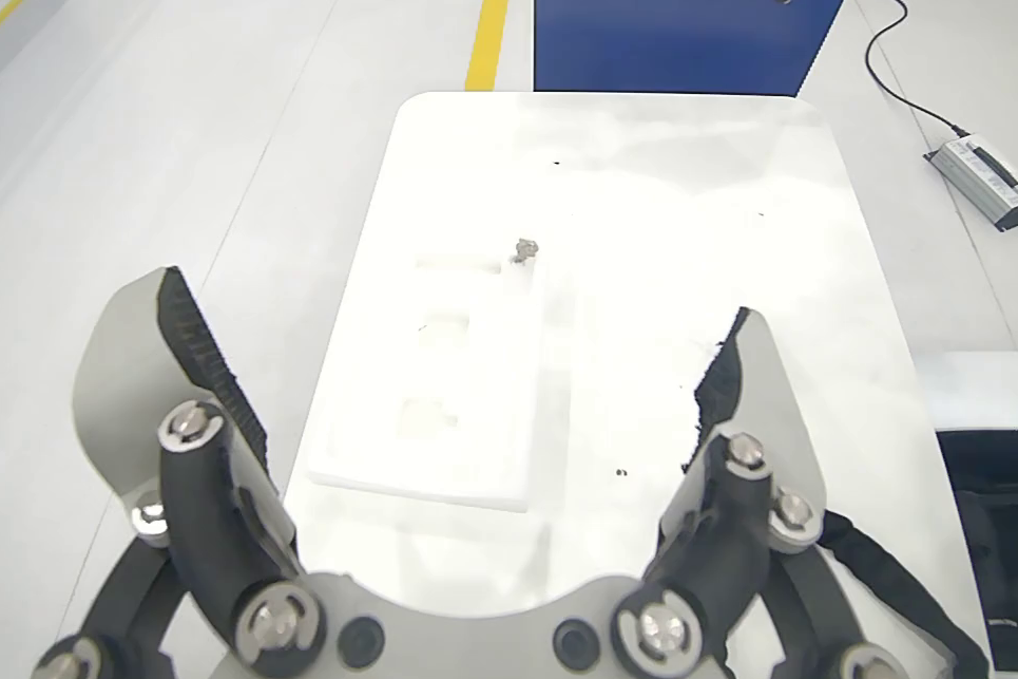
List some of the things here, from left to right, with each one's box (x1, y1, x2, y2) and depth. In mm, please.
small metal part: [157, 400, 225, 453]; 81 mm
small metal part: [234, 582, 321, 665]; 60 mm
small metal part: [337, 616, 385, 671]; 59 mm
small metal part: [552, 618, 600, 673]; 59 mm
small metal part: [726, 432, 765, 472]; 84 mm

